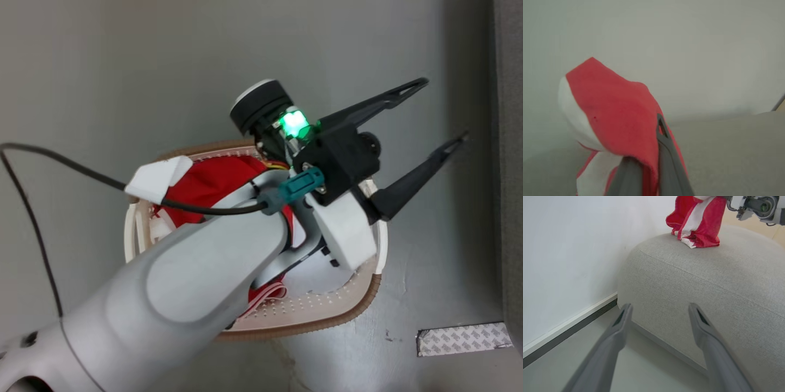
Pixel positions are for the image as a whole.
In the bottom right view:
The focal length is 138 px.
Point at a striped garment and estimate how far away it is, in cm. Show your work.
Position in the image: (699, 223)
Edge pixels: (665, 218), (722, 218)
Apparent size = 722 - 665 = 57 px
Real size: about 15.3 cm
Depth = focal length * real size / apparent size = 138 * 15.3 / 57 = 37.0 cm
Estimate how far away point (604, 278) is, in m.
0.505
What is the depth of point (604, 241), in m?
0.429
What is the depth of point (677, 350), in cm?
40.8
